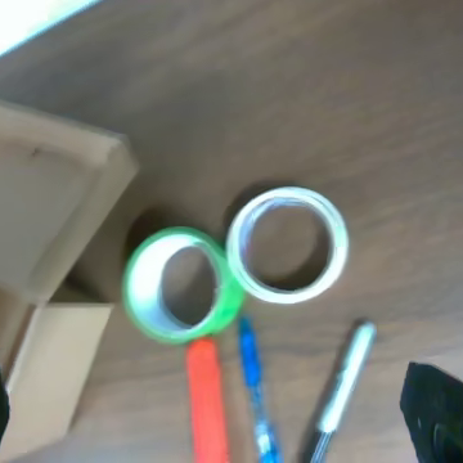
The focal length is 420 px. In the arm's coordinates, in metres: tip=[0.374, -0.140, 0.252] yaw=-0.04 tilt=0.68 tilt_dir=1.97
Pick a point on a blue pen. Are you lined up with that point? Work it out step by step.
Blue pen: pixel (251, 362)
Spot straight below the gripper: (313, 327)
Offset right in the picture ≈ -0.050 m
Offset up in the picture ≈ -0.029 m
Picture right, in the arm's axes = (cos(yaw), sin(yaw)) = (cos(-0.04), sin(-0.04)) = (0.999, -0.040)
Picture up, in the arm's axes = (-sin(yaw), cos(yaw)) = (0.040, 0.999)
Move = offset right × picture right + offset up × picture up = -0.050 × (0.999, -0.040) + (-0.029) × (0.040, 0.999) = (-0.051, -0.027) m
New position = tip + move = (0.374, -0.140) + (-0.051, -0.027) = (0.323, -0.167) m
Distance to move = √((-0.051)² + (-0.027)²) = 0.058 m
Lined up (within 0.02 m)? 0.058 ≥ 0.02, so no
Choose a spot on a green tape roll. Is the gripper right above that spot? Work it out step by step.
Green tape roll: pixel (165, 328)
Spot straight below the gripper: (313, 327)
Offset right in the picture ≈ -0.117 m
Offset up in the picture ≈ -0.003 m
Picture right, in the arm's axes = (cos(yaw), sin(yaw)) = (cos(-0.04), sin(-0.04)) = (0.999, -0.040)
Picture up, in the arm's axes = (-sin(yaw), cos(yaw)) = (0.040, 0.999)
Move = offset right × picture right + offset up × picture up = -0.117 × (0.999, -0.040) + (-0.003) × (0.040, 0.999) = (-0.117, 0.002) m
New position = tip + move = (0.374, -0.140) + (-0.117, 0.002) = (0.257, -0.138) m
Distance to move = √((-0.117)² + 0.002²) = 0.117 m
Lined up (within 0.02 m)? 0.117 ≥ 0.02, so no
